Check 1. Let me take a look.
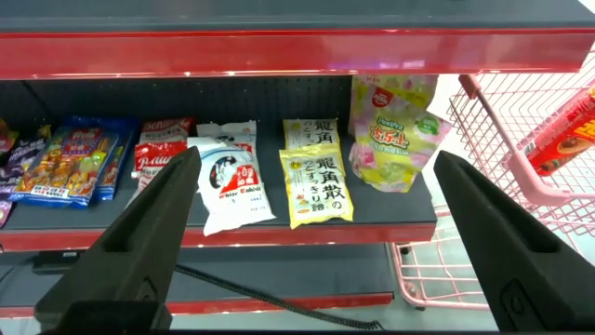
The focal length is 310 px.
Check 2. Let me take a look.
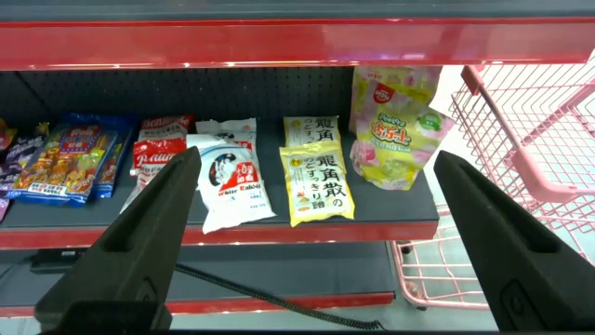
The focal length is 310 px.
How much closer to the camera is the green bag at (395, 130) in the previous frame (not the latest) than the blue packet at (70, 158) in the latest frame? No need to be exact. 83 mm
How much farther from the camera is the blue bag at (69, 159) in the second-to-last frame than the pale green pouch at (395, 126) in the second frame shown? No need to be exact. 97 mm
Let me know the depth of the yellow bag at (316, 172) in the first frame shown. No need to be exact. 640 mm
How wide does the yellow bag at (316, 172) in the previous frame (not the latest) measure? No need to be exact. 123 mm
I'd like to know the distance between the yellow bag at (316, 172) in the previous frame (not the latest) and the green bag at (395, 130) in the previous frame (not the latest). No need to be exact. 181 mm
